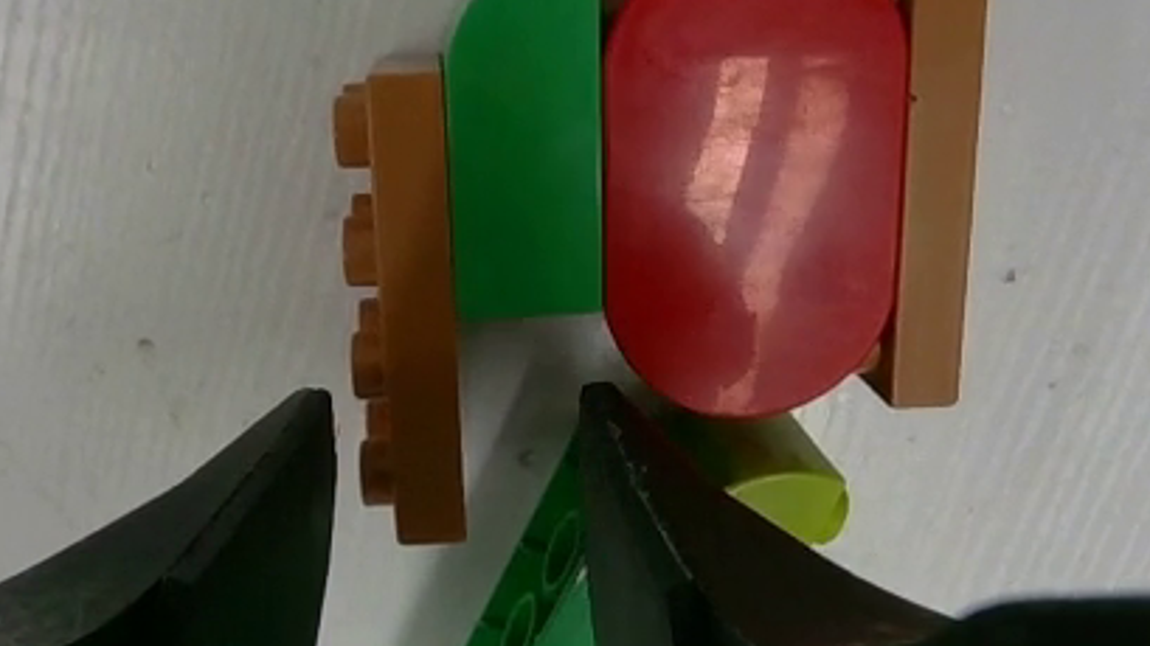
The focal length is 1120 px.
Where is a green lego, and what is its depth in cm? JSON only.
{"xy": [524, 63], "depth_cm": 13.4}
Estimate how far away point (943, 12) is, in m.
0.135
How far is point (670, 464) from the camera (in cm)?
11.4
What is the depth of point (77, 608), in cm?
7.9
